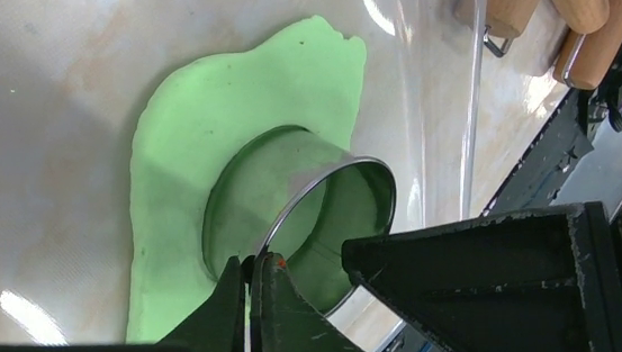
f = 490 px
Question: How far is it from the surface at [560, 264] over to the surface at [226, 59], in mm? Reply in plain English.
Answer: About 119 millimetres, straight-line.

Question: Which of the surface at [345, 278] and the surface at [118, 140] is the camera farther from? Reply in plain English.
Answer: The surface at [345, 278].

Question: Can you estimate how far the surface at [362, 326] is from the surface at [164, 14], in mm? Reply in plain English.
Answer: Around 239 millimetres.

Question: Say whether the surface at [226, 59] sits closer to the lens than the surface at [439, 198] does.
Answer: yes

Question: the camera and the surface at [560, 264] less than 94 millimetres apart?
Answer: no

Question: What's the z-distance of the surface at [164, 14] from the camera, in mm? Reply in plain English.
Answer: 128 millimetres or so.

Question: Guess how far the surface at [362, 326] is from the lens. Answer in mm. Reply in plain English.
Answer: Close to 309 millimetres.

